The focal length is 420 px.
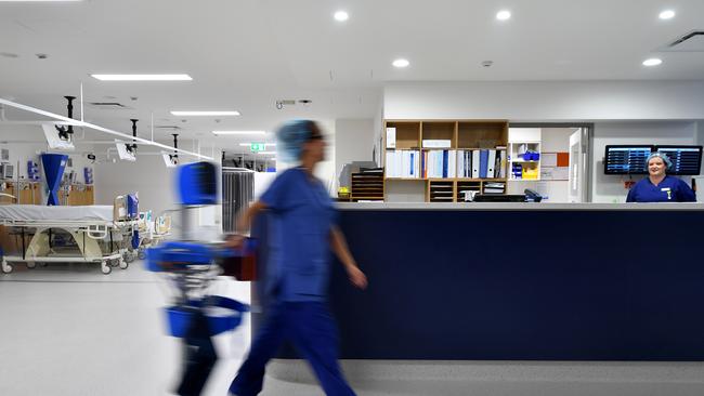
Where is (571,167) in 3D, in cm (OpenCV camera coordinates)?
(382, -54, 738)

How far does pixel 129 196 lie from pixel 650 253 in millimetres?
7247

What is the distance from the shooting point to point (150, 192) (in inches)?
545

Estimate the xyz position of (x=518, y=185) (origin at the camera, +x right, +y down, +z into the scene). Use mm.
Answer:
(3463, -259, 8812)

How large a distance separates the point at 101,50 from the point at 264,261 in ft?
14.2

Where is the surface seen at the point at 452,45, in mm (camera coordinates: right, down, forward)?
(1105, -1679, 4668)

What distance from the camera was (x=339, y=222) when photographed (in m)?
2.57

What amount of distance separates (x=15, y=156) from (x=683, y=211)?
12246mm

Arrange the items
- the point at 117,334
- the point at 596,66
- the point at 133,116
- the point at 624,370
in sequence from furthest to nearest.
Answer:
the point at 133,116
the point at 596,66
the point at 117,334
the point at 624,370

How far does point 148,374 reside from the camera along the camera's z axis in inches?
108

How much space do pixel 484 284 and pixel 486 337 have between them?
1.07 ft

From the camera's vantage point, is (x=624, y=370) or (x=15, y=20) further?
(x=15, y=20)

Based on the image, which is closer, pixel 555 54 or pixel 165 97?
pixel 555 54

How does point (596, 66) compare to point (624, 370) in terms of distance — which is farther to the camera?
point (596, 66)

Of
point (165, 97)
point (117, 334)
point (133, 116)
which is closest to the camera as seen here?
point (117, 334)

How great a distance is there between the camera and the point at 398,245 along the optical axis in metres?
2.61

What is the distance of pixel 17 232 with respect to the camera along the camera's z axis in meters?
7.24

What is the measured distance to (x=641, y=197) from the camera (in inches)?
153

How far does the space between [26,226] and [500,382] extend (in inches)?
291

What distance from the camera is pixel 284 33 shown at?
4355mm

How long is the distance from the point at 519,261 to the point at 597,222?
1.75 ft

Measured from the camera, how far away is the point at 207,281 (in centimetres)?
182

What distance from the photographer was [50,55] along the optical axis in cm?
535
